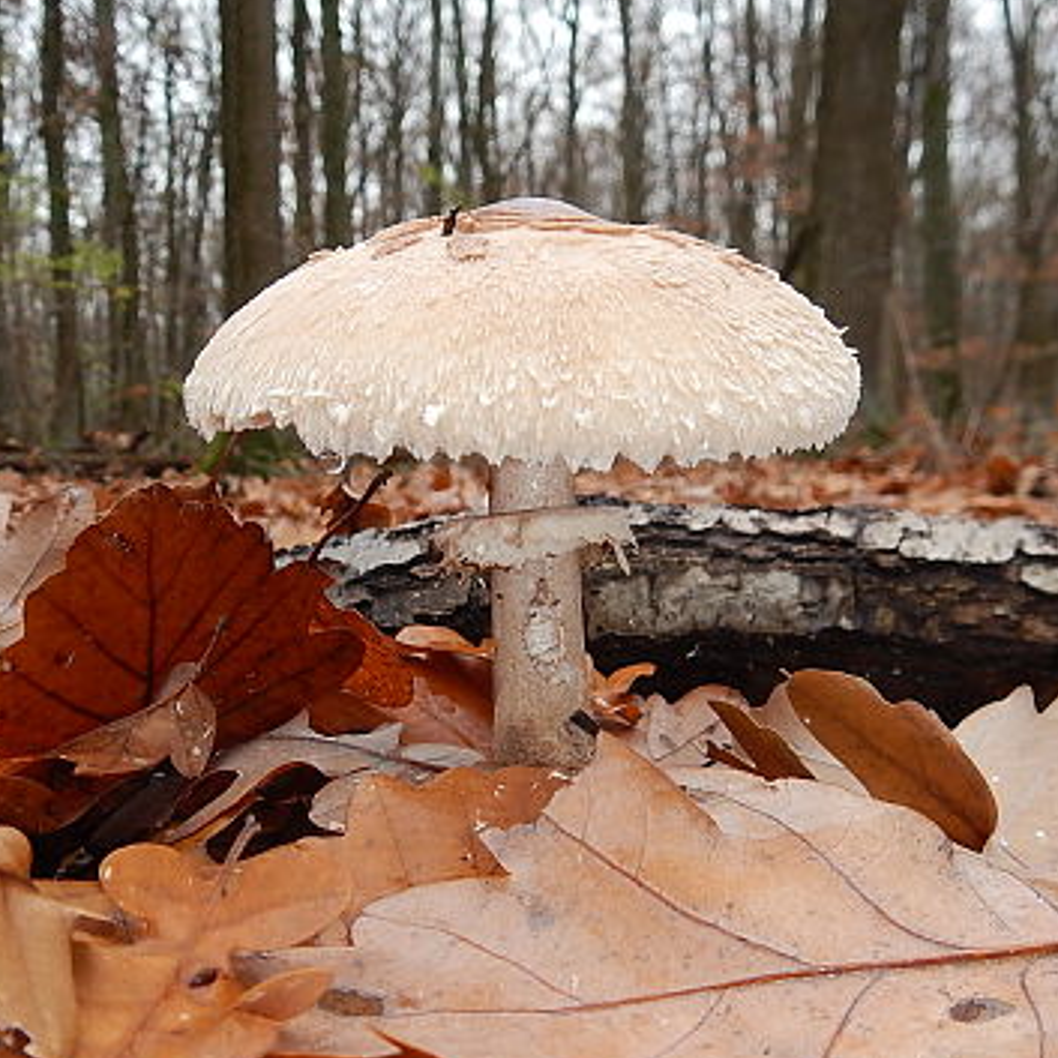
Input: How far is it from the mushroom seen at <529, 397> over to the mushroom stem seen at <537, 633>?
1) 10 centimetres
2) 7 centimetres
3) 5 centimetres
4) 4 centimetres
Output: 2
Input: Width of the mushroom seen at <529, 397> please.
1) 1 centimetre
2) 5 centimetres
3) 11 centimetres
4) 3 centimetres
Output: 3
